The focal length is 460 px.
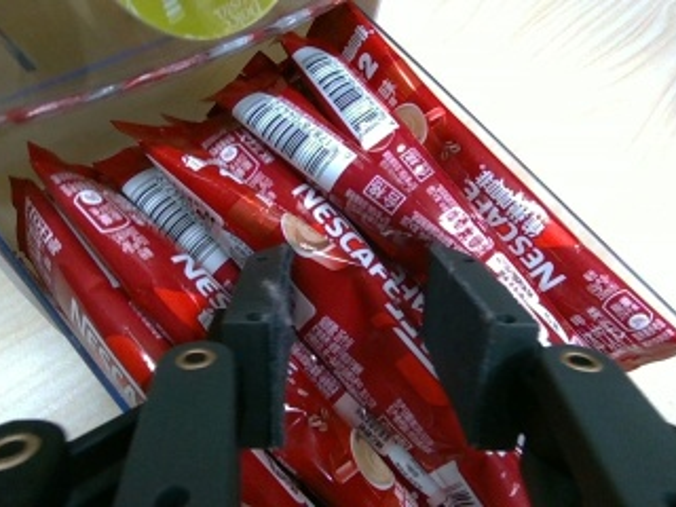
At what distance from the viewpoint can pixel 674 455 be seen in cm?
5.1

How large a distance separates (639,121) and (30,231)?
32.1 centimetres

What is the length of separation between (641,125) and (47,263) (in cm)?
31.7

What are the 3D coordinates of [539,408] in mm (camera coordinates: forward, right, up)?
(66, 29, -22)

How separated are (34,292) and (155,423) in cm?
8.3

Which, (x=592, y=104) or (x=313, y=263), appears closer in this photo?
(x=313, y=263)

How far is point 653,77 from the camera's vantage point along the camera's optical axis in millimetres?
315

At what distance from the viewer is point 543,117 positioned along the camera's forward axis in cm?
27.0

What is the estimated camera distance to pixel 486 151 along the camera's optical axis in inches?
5.34

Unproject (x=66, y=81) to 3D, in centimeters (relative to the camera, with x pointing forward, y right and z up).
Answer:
(8.2, -5.0, 3.2)

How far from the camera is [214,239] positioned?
0.361 ft

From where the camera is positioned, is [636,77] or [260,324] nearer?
[260,324]

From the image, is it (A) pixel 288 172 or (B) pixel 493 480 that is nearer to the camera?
(B) pixel 493 480

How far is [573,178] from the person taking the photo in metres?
0.246

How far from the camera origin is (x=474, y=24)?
309mm

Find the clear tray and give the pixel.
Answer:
[611, 263]

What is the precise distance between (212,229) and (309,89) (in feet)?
0.167

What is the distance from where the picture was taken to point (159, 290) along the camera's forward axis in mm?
94
